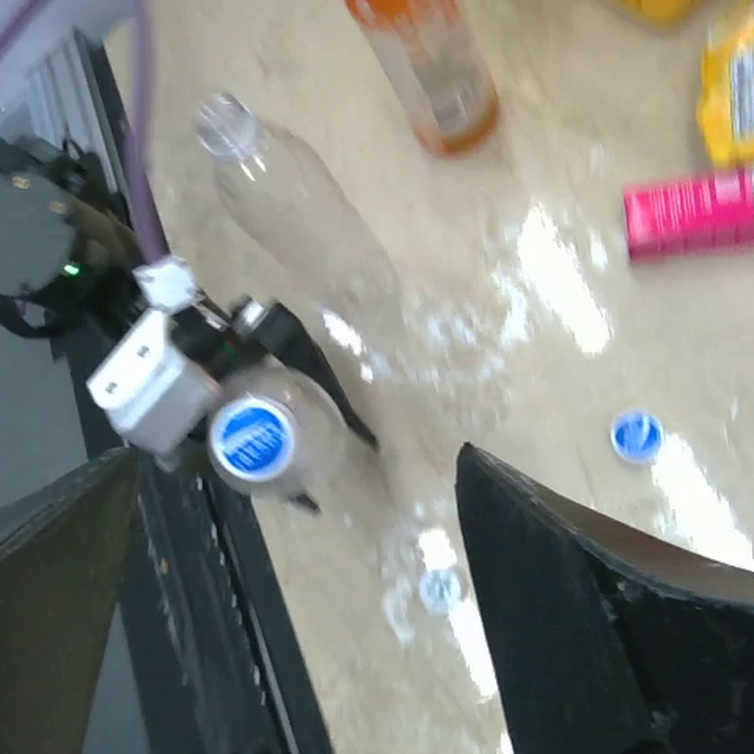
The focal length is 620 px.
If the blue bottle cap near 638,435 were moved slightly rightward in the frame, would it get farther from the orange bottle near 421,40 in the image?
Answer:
yes
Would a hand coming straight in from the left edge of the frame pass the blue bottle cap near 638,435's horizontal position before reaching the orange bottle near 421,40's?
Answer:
no
